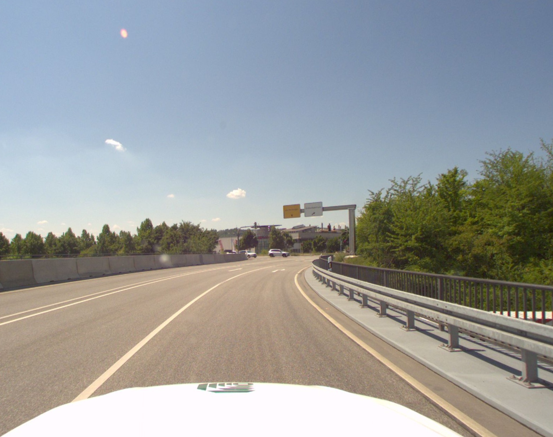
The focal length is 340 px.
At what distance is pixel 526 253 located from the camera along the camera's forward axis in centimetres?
3220

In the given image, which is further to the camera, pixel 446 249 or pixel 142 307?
pixel 446 249

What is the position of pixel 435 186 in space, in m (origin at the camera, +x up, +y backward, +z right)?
(3.04, -39.26, 15.88)

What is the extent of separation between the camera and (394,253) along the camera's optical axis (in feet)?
120

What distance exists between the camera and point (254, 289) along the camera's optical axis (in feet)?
47.4

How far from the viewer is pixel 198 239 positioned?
2090 inches

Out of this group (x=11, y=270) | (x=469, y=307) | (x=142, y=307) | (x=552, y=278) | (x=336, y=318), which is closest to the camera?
(x=469, y=307)

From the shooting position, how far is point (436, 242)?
38659 mm

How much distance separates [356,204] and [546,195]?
20.1m

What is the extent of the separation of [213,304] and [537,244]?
32039mm

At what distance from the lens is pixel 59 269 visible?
15803 mm

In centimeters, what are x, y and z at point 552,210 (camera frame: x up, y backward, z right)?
(37, -3207, 2180)

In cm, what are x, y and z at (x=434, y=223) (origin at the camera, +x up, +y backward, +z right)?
(-65, -3483, 1417)

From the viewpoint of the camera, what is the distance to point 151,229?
220 ft

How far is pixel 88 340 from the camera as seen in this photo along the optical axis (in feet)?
18.0

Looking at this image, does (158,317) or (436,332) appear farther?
(158,317)

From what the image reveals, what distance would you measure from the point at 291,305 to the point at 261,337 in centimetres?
414

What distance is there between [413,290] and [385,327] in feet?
3.75

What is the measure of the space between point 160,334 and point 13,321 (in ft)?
12.2

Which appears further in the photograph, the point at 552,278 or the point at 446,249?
the point at 446,249

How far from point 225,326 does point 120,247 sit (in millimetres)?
68399

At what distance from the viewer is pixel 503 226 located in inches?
1296

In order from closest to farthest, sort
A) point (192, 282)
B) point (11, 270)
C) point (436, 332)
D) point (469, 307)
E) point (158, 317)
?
point (469, 307)
point (436, 332)
point (158, 317)
point (11, 270)
point (192, 282)
